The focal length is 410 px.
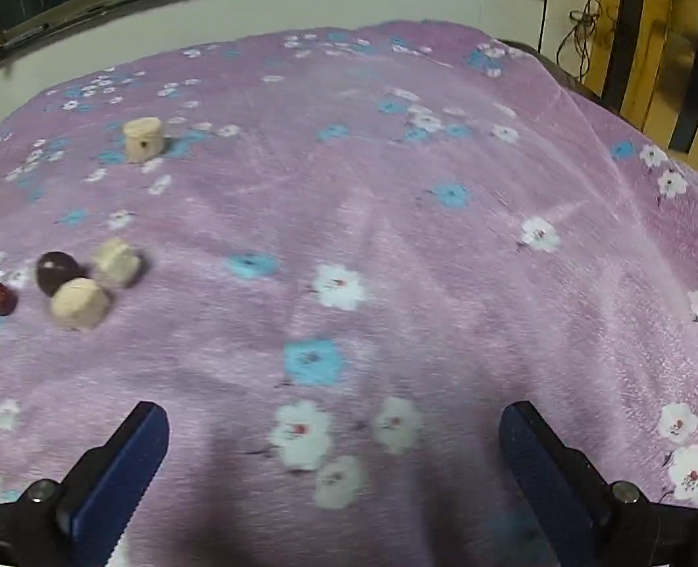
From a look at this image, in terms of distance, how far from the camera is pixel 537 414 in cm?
9.4

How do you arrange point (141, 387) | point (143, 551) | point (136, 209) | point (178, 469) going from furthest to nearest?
1. point (136, 209)
2. point (141, 387)
3. point (178, 469)
4. point (143, 551)

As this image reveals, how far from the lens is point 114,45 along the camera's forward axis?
980mm

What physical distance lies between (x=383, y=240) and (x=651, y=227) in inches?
6.94

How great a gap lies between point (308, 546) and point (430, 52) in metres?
0.516

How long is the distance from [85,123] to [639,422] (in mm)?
529

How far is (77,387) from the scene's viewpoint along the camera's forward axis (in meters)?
0.142

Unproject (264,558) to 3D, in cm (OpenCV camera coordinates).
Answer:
(-2.5, 8.4, 10.1)

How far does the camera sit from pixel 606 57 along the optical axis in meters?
0.974

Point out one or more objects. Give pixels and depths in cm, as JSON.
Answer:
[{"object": "dark purple fruit", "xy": [56, 271], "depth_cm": 17.0}, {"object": "red fruit", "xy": [0, 298], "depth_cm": 16.5}]

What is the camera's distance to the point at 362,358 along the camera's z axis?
0.500 feet

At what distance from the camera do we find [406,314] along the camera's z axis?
16.4 cm

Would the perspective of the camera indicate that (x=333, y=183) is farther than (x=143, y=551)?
Yes

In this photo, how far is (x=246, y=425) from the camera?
0.441 feet

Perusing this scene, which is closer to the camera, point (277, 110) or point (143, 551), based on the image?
point (143, 551)

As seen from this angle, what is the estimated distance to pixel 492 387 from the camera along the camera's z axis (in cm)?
13.7

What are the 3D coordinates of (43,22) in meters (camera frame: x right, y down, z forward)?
(-1.116, -0.986, 0.936)

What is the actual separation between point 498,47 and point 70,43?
4.342 ft
